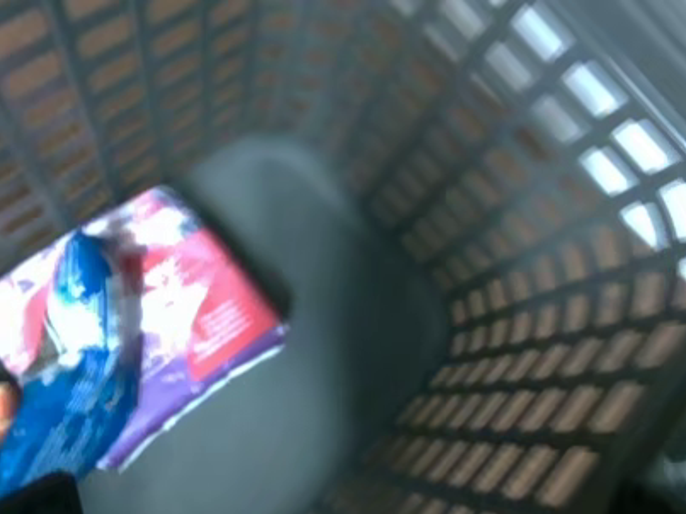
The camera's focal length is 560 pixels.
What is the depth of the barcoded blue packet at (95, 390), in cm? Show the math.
True span: about 5.3 cm
Edge pixels: (34, 371), (134, 403)
Apparent span = sqrt((134 - 34)^2 + (403 - 371)^2) = 105 px
Depth = focal length * true span / apparent span = 560 * 5.3 / 105 = 28.3 cm
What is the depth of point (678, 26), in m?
0.22
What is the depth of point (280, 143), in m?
0.42
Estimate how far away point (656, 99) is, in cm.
22.5
